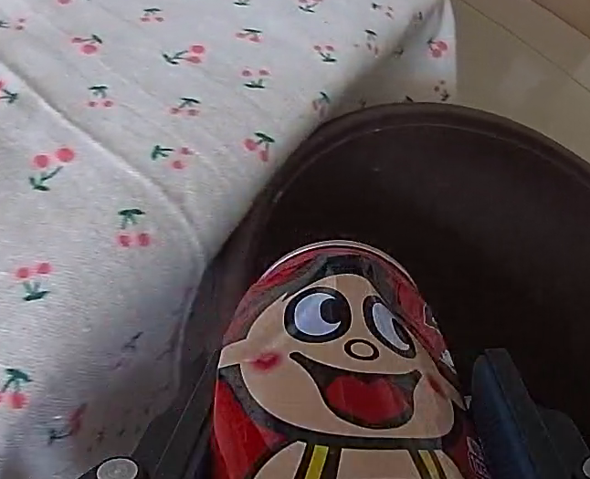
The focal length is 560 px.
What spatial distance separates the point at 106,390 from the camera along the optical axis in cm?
15.8

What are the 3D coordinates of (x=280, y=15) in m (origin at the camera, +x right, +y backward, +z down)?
(-0.008, -0.247, -0.104)

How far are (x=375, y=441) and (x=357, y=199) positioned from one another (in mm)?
233

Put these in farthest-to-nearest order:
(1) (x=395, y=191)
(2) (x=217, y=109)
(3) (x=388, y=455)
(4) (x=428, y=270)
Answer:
(4) (x=428, y=270) → (1) (x=395, y=191) → (2) (x=217, y=109) → (3) (x=388, y=455)

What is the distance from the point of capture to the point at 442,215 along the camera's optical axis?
1.119 feet

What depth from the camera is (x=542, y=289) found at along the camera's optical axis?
1.131 ft

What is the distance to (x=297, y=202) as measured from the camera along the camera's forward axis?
245 millimetres

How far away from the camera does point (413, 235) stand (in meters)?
0.354

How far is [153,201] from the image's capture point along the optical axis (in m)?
0.168

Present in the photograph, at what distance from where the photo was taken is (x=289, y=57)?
22.8cm

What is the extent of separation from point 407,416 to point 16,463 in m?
0.105

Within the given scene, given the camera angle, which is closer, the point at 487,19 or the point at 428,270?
the point at 428,270

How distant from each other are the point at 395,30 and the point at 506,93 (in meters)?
0.666

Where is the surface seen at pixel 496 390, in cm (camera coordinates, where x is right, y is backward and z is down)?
(3.4, -9.0, 2.7)

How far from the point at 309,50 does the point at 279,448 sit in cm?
19.1

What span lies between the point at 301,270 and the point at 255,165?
8.5cm

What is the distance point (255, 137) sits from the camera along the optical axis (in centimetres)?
19.6

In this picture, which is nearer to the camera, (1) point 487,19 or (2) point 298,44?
(2) point 298,44

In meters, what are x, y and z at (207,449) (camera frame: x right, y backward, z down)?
(-0.015, -0.086, 0.034)

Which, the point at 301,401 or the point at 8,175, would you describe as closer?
the point at 301,401

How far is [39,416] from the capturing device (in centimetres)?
12.9

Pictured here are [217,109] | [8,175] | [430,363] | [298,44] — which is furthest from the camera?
[298,44]

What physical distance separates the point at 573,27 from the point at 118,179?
1.283m
